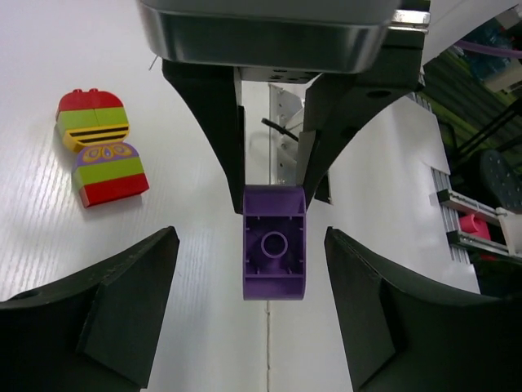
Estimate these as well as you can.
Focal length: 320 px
Does moving the lime brick at <122, 167> to the image centre require increasing its x-coordinate?
[A] no
[B] yes
B
Suppose one were moved onto the camera's line of sight to the other, both keeping their distances. Which of the purple brick at <274, 208> or the lime brick at <122, 167> would do the blocking?
[A] the lime brick
[B] the purple brick
B
To slide the lime brick at <122, 167> toward the centre of the photo, which side of it should I push, right or left?
[A] right
[B] left
B
Suppose someone insists the lime brick at <122, 167> is not farther from the camera than the purple brick at <274, 208>. Are they right or wrong?
[A] wrong
[B] right
A
